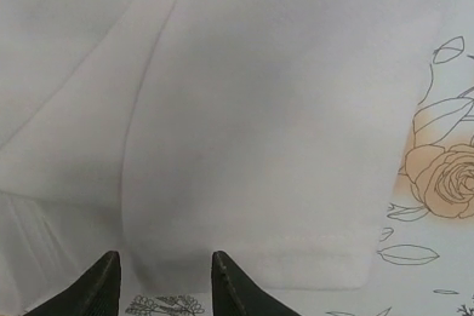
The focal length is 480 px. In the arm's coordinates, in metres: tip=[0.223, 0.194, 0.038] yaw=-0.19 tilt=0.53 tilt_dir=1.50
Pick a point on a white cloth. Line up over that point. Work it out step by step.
White cloth: at (164, 84)
Where the gripper would land: (169, 235)
Gap right in the image ≈ -0.001 m
Gap up in the image ≈ 0.053 m
Image right, in the arm's axes = (cos(yaw), sin(yaw)) = (cos(-0.19), sin(-0.19)) = (0.982, -0.189)
Image up, in the arm's axes = (-sin(yaw), cos(yaw)) = (0.189, 0.982)
Move = gap right × image right + gap up × image up = -0.001 × (0.982, -0.189) + 0.053 × (0.189, 0.982) = (0.009, 0.052) m
Target = tip + move = (0.223, 0.194) + (0.009, 0.052) = (0.232, 0.246) m
Distance to move = √(0.009² + 0.052²) = 0.053 m
Lined up before moving (within 0.02 m)? 0.053 ≥ 0.02, so no
